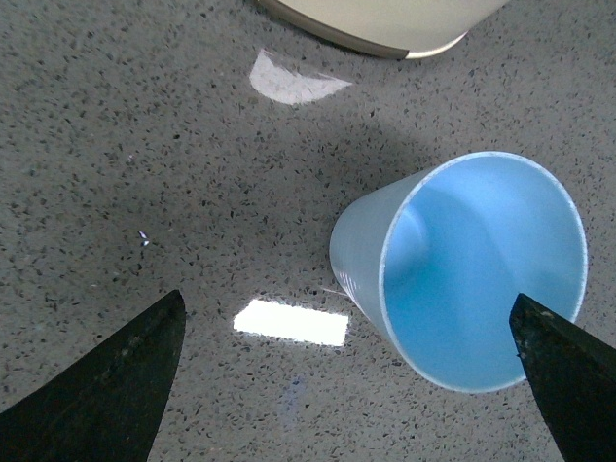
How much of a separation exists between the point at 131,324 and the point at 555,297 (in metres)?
0.137

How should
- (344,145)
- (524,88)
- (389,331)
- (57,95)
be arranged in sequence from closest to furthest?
1. (389,331)
2. (57,95)
3. (344,145)
4. (524,88)

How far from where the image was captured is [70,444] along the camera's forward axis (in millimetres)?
60

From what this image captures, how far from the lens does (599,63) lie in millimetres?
240

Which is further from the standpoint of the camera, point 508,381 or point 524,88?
point 524,88

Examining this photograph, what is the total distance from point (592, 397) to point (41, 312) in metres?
0.189

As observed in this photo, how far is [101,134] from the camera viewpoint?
16.5cm

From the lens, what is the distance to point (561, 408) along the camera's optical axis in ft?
0.271

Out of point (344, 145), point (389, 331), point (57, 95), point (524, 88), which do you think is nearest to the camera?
point (389, 331)

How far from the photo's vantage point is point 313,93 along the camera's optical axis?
0.190 m

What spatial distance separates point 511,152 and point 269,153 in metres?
0.142

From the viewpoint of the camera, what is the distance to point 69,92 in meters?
0.162

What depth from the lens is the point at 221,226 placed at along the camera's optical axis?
0.181 metres

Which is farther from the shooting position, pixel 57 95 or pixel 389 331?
pixel 57 95

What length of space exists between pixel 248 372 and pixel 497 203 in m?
0.134

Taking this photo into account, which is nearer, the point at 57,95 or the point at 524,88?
the point at 57,95

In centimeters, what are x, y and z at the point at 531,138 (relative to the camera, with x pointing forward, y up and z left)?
(22.7, 5.4, -13.2)

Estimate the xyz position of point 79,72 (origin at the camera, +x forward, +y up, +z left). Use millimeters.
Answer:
(163, 67, 96)

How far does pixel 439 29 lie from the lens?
0.538 feet

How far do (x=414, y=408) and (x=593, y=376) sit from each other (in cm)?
15.4

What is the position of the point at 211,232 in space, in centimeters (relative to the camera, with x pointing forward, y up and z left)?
(17.9, -0.1, 4.4)

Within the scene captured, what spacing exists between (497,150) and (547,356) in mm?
164

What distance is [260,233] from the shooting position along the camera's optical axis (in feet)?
0.609
